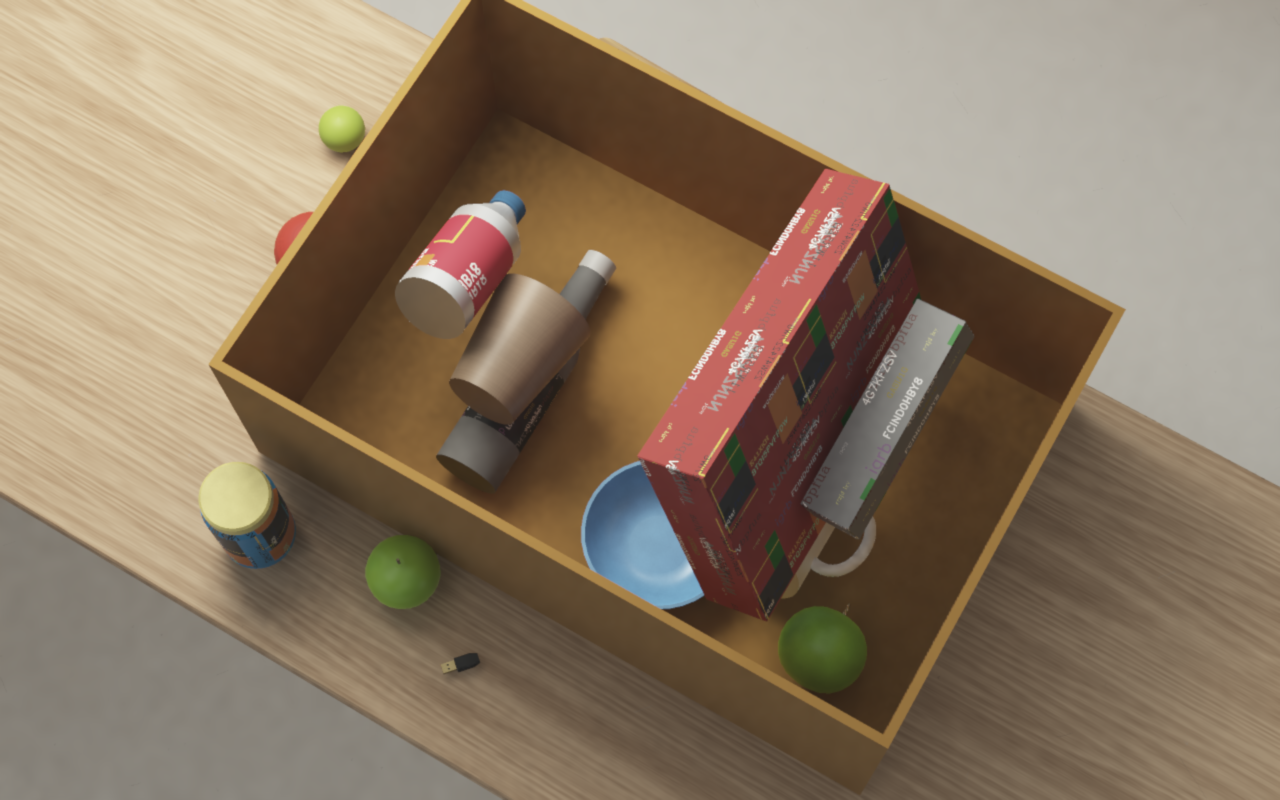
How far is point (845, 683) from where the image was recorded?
170.4 centimetres

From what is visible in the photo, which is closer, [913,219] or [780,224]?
[913,219]

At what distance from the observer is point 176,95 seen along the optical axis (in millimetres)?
1947

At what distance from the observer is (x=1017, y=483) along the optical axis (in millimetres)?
1811

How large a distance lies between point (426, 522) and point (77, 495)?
1.108 feet

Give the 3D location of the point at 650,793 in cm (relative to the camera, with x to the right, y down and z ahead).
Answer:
(0.9, 32.7, 172.6)

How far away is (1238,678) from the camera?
175.5 centimetres

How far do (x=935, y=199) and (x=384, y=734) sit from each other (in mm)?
983

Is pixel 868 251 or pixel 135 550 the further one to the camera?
pixel 135 550

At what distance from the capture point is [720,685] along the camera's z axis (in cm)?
164.0

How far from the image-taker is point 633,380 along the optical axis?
1846 mm

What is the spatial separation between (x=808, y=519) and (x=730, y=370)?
174 millimetres

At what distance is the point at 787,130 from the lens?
274.1 cm

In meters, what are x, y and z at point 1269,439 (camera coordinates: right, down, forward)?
(0.786, 0.049, 2.592)

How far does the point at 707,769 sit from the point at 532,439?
0.327 m

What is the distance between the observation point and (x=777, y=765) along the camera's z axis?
1.733m

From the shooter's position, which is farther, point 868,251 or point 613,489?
point 613,489

